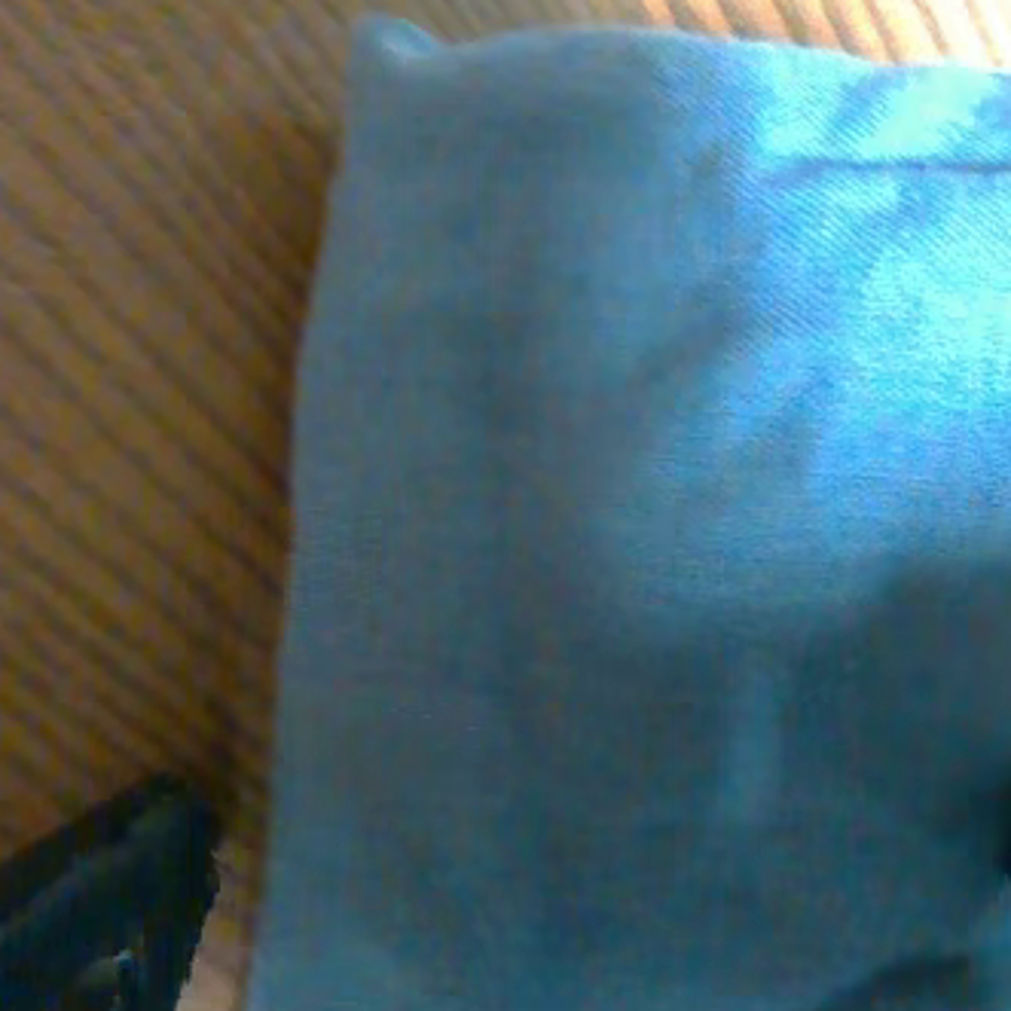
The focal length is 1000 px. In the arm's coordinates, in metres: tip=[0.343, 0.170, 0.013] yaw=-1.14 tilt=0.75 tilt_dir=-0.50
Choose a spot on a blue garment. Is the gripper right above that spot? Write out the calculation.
Blue garment: pixel (804, 499)
Going straight down, the gripper lands at: (574, 821)
Error right in the image ≈ 0.016 m
Error up in the image ≈ 0.031 m
Image right, in the arm's axes = (cos(yaw), sin(yaw)) = (cos(-1.14), sin(-1.14)) = (0.418, -0.909)
Image up, in the arm's axes = (-sin(yaw), cos(yaw)) = (0.909, 0.418)
Move = error right × image right + error up × image up = 0.016 × (0.418, -0.909) + 0.031 × (0.909, 0.418) = (0.035, -0.002) m
New position = tip + move = (0.343, 0.170) + (0.035, -0.002) = (0.378, 0.168) m
Length of the move = √(0.035² + (-0.002)²) = 0.035 m
Lined up (within 0.02 m)? 0.035 ≥ 0.02, so no
